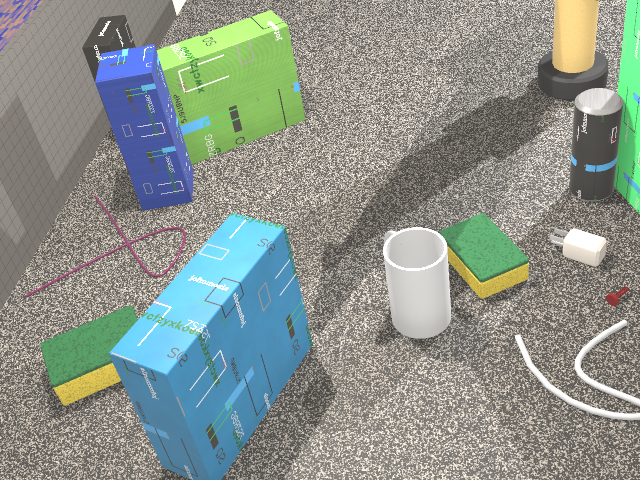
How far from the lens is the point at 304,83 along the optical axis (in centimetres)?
132.9

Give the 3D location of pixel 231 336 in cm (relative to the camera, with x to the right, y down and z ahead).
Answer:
(-8.1, 8.8, 75.7)

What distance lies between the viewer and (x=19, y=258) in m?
1.29

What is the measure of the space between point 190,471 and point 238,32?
62.2cm

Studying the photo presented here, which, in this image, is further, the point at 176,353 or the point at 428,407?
the point at 428,407

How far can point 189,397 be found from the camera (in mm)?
718

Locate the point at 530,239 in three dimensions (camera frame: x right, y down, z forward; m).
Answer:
(0.250, -0.001, 0.988)

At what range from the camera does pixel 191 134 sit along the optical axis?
117.6 centimetres

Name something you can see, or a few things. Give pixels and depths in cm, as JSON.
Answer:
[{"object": "box", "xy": [233, 84], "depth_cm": 116.1}]

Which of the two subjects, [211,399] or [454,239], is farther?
[454,239]

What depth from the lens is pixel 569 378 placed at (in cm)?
83.1

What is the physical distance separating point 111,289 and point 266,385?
11.49 inches

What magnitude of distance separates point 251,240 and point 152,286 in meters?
0.28

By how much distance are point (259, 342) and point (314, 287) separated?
0.19 meters

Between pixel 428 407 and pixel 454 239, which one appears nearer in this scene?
pixel 428 407

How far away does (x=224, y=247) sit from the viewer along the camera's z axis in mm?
789

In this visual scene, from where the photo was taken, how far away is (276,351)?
2.761 feet

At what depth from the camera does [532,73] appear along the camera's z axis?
1255 mm
